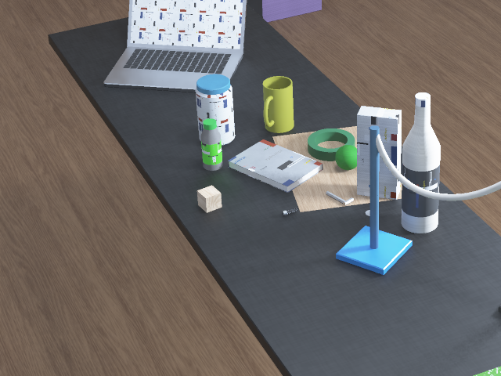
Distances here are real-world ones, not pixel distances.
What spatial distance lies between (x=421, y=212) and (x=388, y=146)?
0.17 meters

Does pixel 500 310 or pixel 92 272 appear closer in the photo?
pixel 500 310

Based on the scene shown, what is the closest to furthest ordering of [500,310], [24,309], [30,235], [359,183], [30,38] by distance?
[500,310] < [359,183] < [24,309] < [30,235] < [30,38]

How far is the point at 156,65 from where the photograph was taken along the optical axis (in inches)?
130.65

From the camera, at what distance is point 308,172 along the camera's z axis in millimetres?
2826

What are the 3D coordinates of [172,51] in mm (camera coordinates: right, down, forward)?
(-207, -363, 3385)

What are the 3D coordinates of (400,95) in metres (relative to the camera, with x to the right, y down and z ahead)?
(0.567, -0.351, 4.821)

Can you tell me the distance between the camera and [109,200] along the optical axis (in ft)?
14.09

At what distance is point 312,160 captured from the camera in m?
2.87

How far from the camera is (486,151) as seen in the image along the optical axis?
444.3 centimetres

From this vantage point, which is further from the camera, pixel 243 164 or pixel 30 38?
pixel 30 38

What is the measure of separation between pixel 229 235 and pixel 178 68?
768 millimetres

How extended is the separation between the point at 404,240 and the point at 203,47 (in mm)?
1023

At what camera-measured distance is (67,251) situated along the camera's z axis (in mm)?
4048

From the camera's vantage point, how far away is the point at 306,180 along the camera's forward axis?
2829 mm

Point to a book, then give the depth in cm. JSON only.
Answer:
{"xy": [275, 165], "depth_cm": 285.7}

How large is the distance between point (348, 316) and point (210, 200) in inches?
18.49

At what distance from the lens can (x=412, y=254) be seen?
257.2 cm
